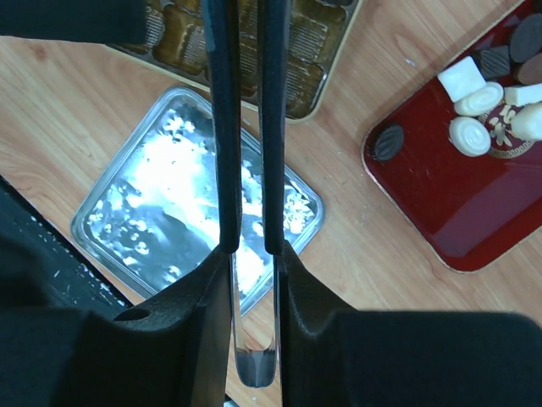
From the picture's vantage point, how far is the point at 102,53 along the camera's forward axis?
0.32m

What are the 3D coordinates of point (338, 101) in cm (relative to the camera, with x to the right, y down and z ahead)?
(6.0, -9.1, 32.4)

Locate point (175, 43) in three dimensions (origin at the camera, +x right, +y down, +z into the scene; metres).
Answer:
(-0.078, -0.131, 0.298)

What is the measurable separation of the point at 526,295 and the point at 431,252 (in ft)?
0.34

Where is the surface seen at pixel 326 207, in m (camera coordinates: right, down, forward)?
(0.052, 0.004, 0.343)

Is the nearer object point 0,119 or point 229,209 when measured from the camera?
point 229,209

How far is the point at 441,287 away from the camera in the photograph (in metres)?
0.35

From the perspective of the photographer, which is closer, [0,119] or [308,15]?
[308,15]

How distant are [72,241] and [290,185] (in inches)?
8.80

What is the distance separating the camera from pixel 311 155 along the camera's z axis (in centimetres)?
33.4

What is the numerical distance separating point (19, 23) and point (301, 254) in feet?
0.95

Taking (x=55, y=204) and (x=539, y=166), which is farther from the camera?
(x=55, y=204)

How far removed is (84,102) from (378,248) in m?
0.31

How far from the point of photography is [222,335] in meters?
0.10

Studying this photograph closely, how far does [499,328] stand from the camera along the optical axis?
33mm

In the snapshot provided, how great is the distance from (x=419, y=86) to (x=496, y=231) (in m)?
0.15

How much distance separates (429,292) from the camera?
0.36m

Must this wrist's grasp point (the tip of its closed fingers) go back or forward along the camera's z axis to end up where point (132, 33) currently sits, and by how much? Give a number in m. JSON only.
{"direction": "back", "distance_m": 0.039}

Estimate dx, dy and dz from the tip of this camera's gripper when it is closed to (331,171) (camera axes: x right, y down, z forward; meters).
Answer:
(0.062, -0.048, 0.188)

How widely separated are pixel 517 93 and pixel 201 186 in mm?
282

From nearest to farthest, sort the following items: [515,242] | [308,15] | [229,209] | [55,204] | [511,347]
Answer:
[511,347]
[229,209]
[308,15]
[515,242]
[55,204]

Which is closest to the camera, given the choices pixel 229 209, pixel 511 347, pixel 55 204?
pixel 511 347

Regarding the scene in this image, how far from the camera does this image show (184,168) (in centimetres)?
33.9

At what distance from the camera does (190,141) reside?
1.094 ft

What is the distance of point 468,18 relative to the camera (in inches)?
12.02

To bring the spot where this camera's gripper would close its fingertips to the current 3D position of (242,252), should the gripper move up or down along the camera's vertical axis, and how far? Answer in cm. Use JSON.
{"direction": "down", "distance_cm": 2.8}

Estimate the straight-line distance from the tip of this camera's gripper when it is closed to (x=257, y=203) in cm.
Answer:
19.6
